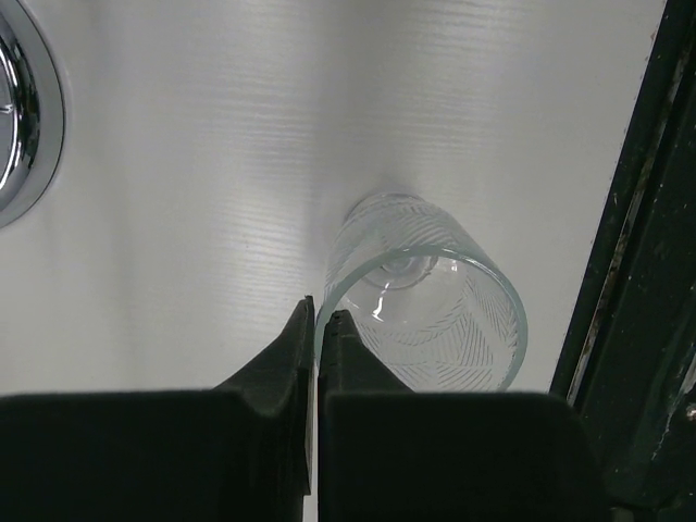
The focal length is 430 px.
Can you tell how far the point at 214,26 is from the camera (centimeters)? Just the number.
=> 20.2
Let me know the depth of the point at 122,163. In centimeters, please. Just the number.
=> 21.9
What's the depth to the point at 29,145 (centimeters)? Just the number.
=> 20.1
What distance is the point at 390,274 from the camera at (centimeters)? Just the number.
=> 22.5
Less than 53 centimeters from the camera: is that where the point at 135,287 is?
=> Yes.
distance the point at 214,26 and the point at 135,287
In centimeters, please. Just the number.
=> 14.5
